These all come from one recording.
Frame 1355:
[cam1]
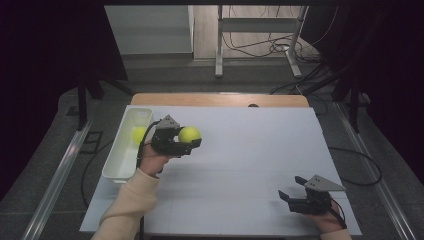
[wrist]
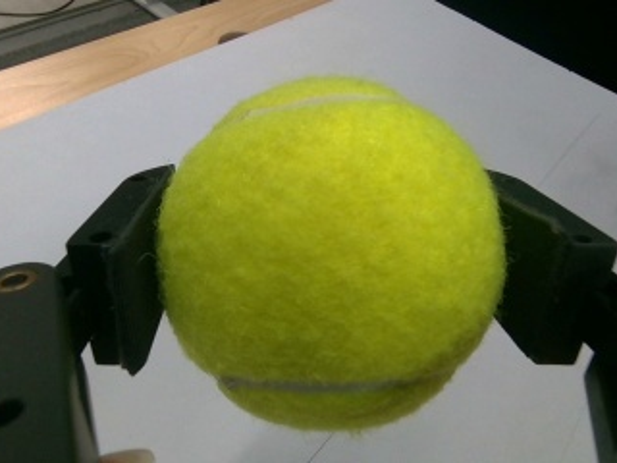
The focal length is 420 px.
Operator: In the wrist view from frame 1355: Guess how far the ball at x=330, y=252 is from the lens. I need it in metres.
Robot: roughly 0.068 m
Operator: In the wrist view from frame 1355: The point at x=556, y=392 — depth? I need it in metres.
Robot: roughly 0.241 m
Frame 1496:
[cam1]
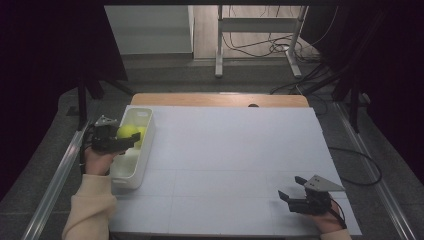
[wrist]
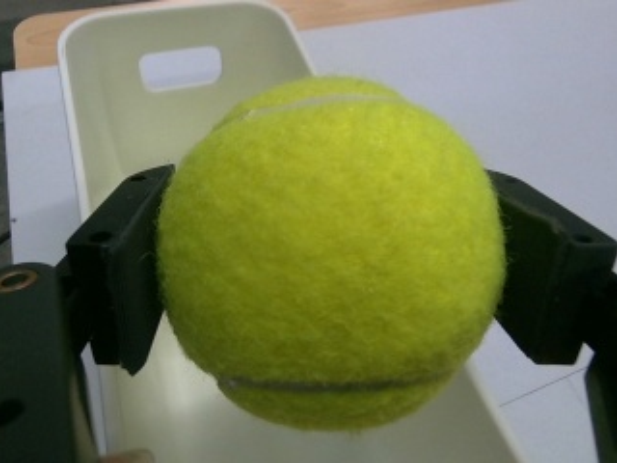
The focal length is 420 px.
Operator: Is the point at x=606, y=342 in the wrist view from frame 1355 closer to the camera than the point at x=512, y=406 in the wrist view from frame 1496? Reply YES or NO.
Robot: YES
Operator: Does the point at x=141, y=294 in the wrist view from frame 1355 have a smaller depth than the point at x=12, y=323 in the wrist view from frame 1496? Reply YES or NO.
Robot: NO
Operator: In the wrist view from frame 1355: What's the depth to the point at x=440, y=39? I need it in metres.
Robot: roughly 0.474 m
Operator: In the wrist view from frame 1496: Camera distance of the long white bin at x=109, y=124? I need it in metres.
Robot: roughly 0.209 m
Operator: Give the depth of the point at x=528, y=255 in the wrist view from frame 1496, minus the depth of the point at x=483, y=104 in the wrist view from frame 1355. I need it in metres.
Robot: -0.321 m
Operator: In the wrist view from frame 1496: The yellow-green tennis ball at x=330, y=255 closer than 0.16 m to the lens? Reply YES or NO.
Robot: YES
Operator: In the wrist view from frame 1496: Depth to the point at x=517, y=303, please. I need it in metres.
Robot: roughly 0.091 m
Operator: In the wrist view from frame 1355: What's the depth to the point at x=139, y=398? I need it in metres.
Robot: roughly 0.201 m
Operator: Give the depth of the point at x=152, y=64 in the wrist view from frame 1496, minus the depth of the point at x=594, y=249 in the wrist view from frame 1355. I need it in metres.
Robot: 0.229 m
